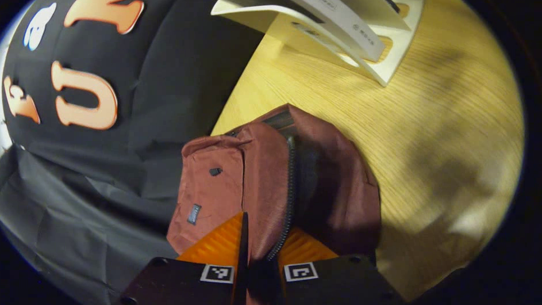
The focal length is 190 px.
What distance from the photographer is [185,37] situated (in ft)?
1.268

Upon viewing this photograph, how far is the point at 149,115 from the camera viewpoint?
1.731 feet

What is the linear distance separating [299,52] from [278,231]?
1.173 feet

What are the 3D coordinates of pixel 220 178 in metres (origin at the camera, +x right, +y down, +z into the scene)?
(-0.075, 0.046, 0.267)

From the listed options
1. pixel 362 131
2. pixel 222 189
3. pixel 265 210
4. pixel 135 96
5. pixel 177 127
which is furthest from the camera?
pixel 177 127

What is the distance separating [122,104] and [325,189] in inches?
25.87

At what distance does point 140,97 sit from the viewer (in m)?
0.463

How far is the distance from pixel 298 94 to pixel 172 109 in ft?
1.527

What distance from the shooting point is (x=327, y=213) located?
0.136 m

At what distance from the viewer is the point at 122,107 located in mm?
457

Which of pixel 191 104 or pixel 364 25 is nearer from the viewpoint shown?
pixel 364 25

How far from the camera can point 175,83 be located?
485 mm

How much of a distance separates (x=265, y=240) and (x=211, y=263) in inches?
1.53

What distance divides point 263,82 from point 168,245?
76.7cm

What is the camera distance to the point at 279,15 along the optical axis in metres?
0.102

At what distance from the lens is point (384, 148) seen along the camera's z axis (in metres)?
0.153

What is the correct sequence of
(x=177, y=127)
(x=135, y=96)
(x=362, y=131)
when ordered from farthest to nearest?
(x=177, y=127) → (x=135, y=96) → (x=362, y=131)

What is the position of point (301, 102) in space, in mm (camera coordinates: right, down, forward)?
(51, -91, 283)

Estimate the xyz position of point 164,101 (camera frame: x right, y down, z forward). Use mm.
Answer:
(-351, -189, 515)

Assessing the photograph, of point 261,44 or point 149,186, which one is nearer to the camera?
point 261,44

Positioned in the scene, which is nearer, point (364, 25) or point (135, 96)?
point (364, 25)

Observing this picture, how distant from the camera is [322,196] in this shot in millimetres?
140

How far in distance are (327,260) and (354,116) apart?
0.173 metres
